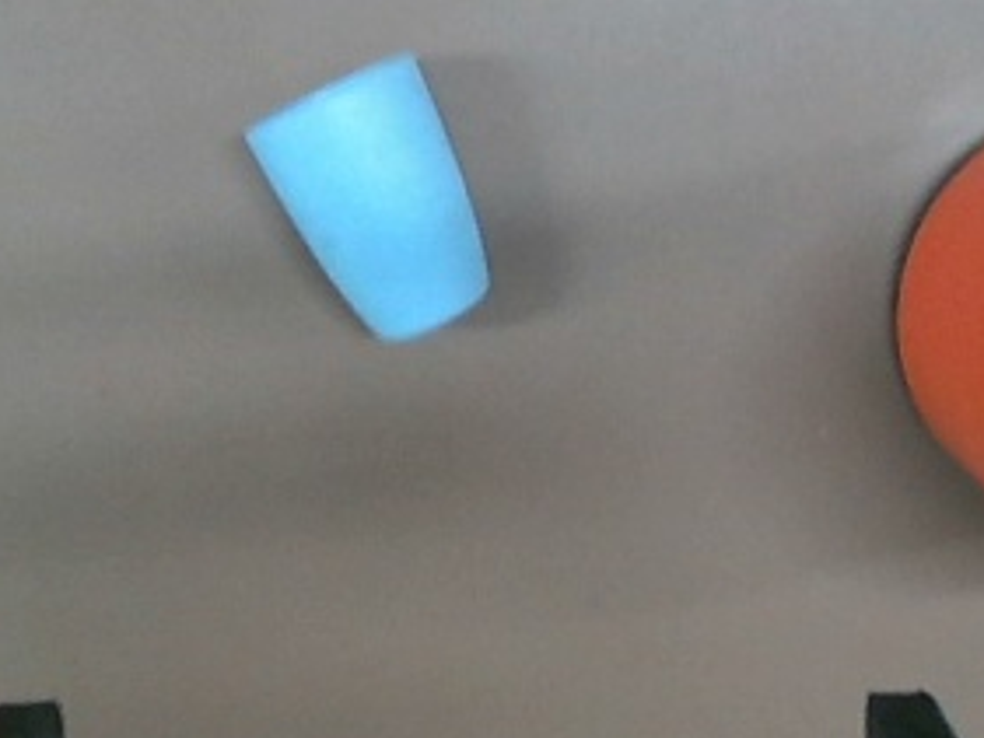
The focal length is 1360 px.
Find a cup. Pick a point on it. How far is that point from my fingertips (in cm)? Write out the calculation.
Where the fingertips would meet: pixel (469, 715), depth ≈ 16.4 cm
Cup: pixel (369, 201), depth ≈ 53.9 cm
Forward = object depth - fingertip depth = 53.9 - 16.4 = 37.5 cm
Right of the fingertips ≈ -6.4 cm
Down from the fingertips ≈ -6.8 cm
Distance = √(forward² + right² + down²) = √(37.5² + (-6.4)² + (-6.8)²) = 38.6 cm
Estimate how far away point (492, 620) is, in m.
0.633
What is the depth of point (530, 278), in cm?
61.1
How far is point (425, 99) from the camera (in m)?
0.546
